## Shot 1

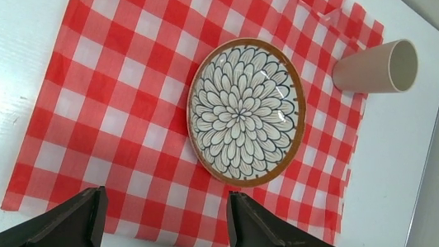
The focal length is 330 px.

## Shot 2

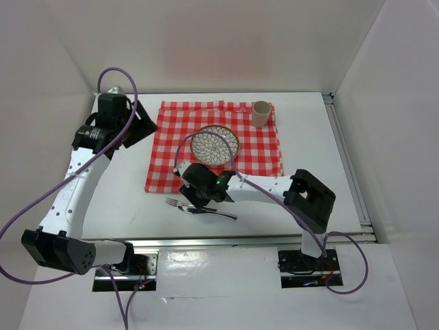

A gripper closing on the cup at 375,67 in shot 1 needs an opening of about 7.1 cm.
